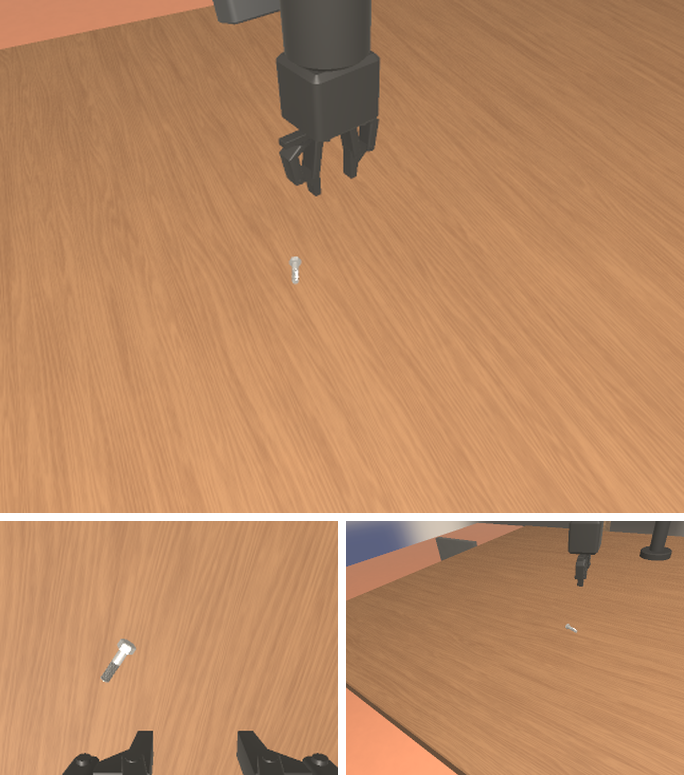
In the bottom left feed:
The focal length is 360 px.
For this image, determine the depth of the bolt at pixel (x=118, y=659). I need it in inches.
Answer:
8.2
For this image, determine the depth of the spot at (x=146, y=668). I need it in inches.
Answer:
8.6
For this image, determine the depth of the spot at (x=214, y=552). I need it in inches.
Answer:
7.9
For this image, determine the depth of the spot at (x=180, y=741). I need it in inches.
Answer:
9.0
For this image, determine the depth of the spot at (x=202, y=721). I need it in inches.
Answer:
8.9
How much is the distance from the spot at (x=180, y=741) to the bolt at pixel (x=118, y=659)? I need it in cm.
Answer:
6.8
